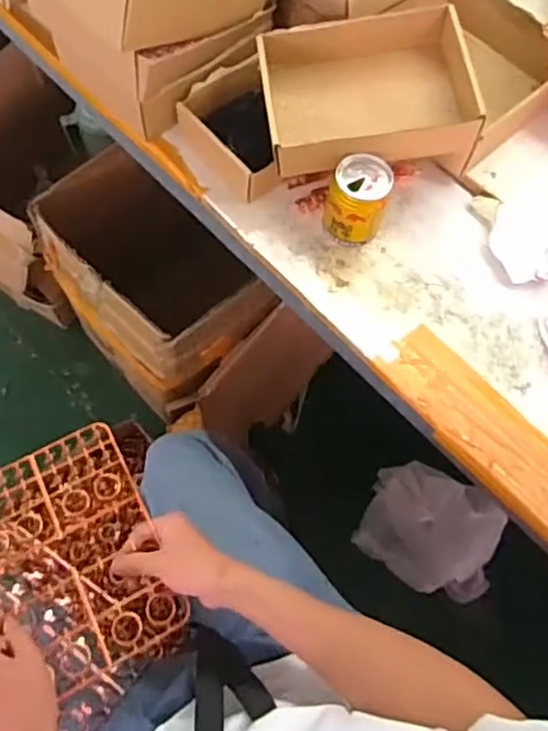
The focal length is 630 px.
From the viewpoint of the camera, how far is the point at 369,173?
2.058ft

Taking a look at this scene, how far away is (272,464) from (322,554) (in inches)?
7.37

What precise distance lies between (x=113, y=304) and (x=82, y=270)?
68 mm

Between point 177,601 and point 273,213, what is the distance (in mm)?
411

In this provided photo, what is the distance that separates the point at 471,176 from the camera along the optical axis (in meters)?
0.72

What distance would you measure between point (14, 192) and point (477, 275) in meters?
0.98

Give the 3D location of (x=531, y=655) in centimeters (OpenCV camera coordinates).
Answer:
(38.5, 43.0, 99.7)

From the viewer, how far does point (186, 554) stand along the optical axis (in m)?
0.60

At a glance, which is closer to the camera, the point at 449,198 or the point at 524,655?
the point at 449,198

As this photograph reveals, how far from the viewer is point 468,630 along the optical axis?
1.06 meters

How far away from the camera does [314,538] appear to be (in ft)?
3.88

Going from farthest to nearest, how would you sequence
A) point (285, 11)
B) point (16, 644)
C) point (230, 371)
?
point (230, 371) → point (285, 11) → point (16, 644)

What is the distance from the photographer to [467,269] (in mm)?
690

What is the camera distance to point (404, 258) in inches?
27.37

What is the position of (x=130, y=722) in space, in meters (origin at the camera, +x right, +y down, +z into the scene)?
(-0.129, 0.318, 0.599)

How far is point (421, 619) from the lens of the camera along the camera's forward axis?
1.10 metres

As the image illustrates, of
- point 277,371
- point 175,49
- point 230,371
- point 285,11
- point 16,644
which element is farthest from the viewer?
point 277,371

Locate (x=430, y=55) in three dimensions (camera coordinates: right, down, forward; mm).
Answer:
(176, -348, 679)

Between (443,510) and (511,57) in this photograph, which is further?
(443,510)

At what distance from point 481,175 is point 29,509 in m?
0.61

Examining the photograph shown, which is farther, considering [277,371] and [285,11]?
[277,371]

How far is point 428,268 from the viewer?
69.1 cm

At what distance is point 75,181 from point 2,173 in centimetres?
34.7
